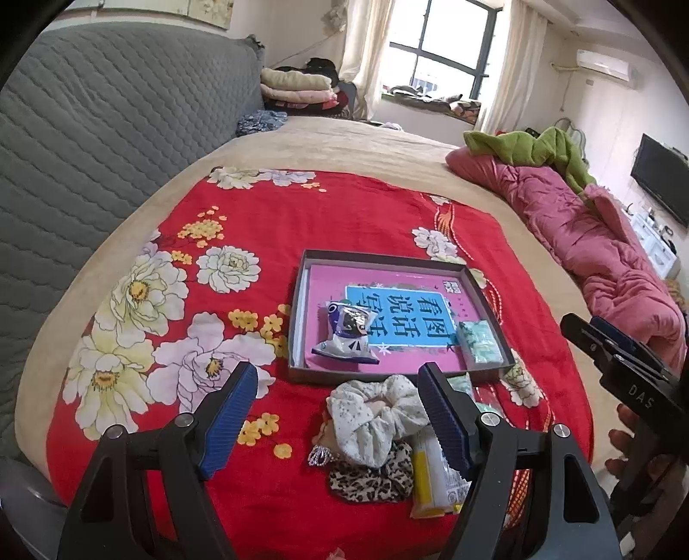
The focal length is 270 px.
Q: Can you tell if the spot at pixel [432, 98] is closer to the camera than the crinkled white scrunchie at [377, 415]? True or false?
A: false
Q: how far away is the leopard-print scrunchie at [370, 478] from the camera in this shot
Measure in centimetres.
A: 20.6 cm
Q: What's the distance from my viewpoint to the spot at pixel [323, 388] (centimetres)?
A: 28.5 cm
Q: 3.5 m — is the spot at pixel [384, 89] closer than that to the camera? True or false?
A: true
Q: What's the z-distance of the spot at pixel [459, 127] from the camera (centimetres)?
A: 231.5 cm
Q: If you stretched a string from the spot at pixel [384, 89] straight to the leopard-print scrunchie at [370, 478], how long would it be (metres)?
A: 3.136 m
